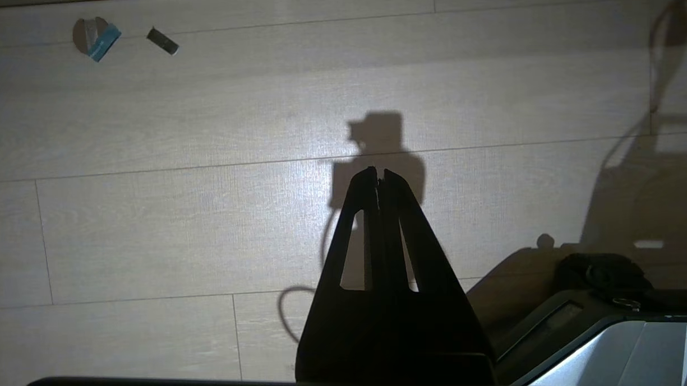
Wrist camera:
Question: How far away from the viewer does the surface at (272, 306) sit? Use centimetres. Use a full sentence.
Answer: The surface at (272, 306) lies at roughly 56.0 cm from the camera.

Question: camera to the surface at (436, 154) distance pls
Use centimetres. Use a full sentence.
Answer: The z-distance from the camera to the surface at (436, 154) is 53.4 cm.

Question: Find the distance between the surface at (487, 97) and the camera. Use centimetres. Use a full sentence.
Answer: Seen from the camera, the surface at (487, 97) lies at a depth of 52.5 cm.

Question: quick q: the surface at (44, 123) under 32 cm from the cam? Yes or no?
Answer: no

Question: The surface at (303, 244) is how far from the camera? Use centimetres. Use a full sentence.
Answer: In camera coordinates, the surface at (303, 244) has a depth of 55.0 cm.

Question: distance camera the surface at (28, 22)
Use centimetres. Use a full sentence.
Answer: In this image, the depth of the surface at (28, 22) is roughly 53.1 cm.

